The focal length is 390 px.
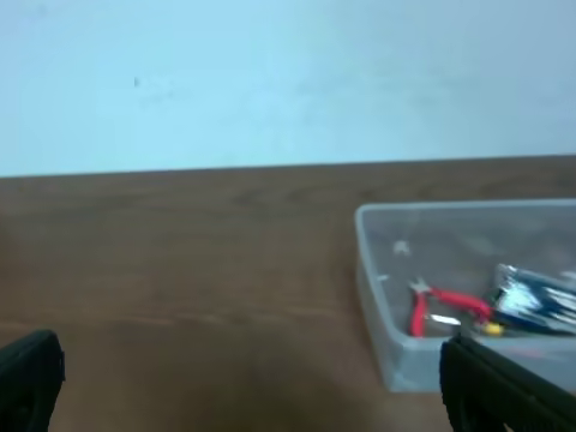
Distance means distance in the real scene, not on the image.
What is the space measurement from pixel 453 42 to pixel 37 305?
0.69m

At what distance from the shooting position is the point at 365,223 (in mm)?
458

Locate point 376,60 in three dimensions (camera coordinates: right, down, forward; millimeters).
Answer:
(134, -239, 613)

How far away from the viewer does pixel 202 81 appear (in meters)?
0.61

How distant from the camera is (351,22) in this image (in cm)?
57.6

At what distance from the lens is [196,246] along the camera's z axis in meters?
0.55

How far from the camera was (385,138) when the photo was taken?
69.8 cm

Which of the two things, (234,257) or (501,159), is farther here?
(501,159)

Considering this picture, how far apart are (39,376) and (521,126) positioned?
2.599 ft

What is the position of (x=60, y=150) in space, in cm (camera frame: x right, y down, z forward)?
(-41.4, -11.9, 67.2)

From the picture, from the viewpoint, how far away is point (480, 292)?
1.598 feet

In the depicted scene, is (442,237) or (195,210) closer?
(442,237)

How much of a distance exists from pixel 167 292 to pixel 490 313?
36.4cm

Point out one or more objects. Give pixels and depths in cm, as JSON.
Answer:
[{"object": "container", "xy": [407, 353], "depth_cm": 32.7}, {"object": "pliers", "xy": [456, 298], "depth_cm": 44.0}, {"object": "pale wall", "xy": [262, 83], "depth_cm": 62.2}]

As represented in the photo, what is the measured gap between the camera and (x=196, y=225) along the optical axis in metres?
0.59

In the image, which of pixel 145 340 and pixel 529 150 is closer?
pixel 145 340

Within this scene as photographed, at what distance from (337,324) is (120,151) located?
0.49 m

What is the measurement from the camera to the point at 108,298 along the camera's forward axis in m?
0.47
